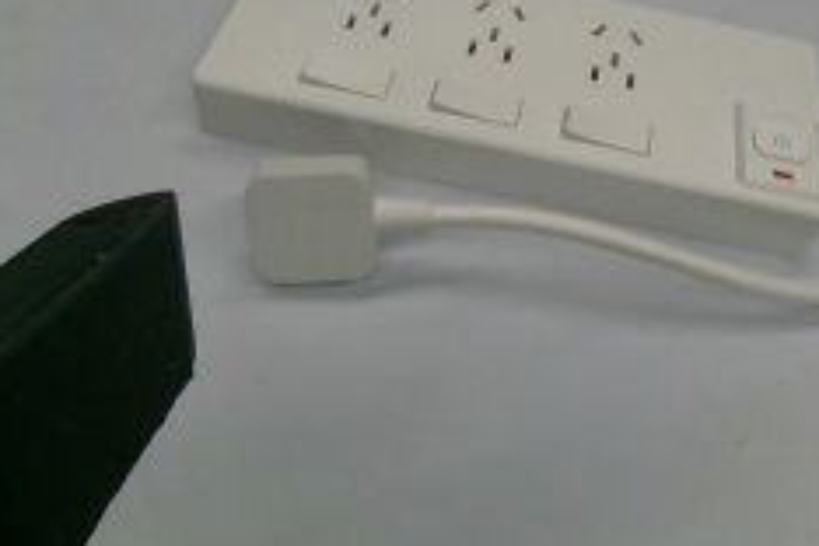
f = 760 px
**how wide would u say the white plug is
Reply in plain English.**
About 1.4 inches.

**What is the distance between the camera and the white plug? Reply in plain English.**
It's about 8.5 inches away.

